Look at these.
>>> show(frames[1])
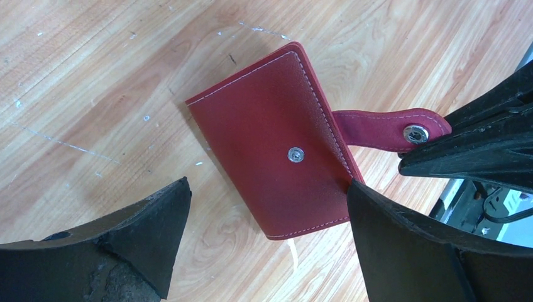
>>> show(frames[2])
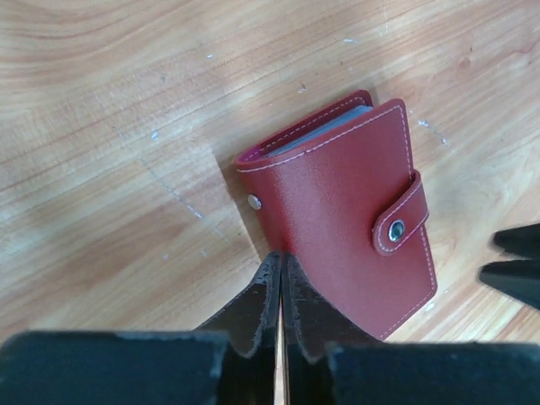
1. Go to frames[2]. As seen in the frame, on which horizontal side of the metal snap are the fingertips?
left
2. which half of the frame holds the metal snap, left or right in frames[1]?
right
